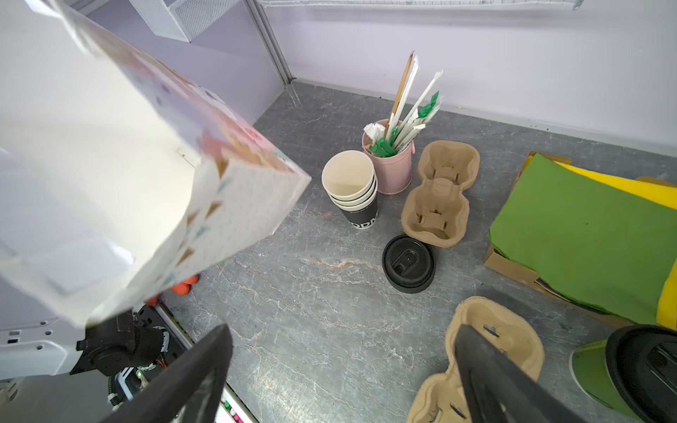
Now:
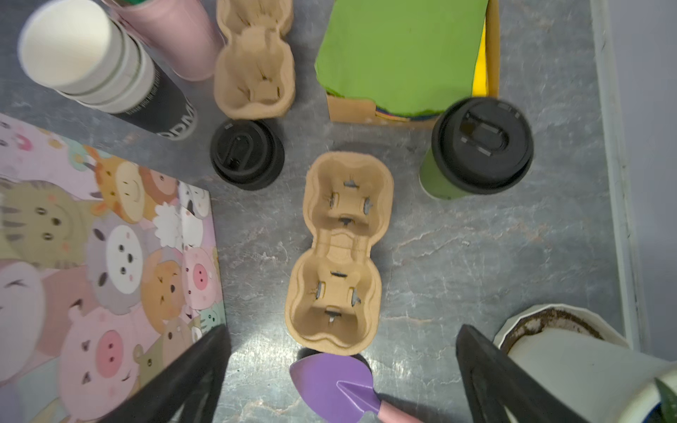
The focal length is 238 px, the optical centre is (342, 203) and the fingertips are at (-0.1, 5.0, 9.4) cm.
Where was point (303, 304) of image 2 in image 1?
[422, 420]
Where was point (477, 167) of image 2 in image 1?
out of view
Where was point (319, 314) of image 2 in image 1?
out of view
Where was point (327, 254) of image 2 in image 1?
[458, 387]
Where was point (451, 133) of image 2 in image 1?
[635, 357]
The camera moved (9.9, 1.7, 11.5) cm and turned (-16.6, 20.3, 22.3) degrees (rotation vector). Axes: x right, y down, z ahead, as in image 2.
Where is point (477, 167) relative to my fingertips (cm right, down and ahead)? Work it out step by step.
In image 1: out of view, so can't triangulate
Depth by eye: about 20.5 cm
Right of the camera: about 11.6 cm
Down from the camera: about -2.9 cm
From the fingertips = (right, down, depth) - fingertips = (11.6, -2.9, 20.5) - (-0.1, 5.0, 9.4) = (11.7, -7.9, 11.1) cm
Between the fingers? no
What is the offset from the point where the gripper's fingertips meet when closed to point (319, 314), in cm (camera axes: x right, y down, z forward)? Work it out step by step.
In image 1: out of view, so can't triangulate
Depth by eye: about 29.8 cm
Right of the camera: about -2.9 cm
Down from the camera: about 13.0 cm
From the fingertips = (right, down, depth) - fingertips = (-2.9, 13.0, 29.8) - (-0.1, 5.0, 9.4) = (-2.8, 8.0, 20.4) cm
Between the fingers? no
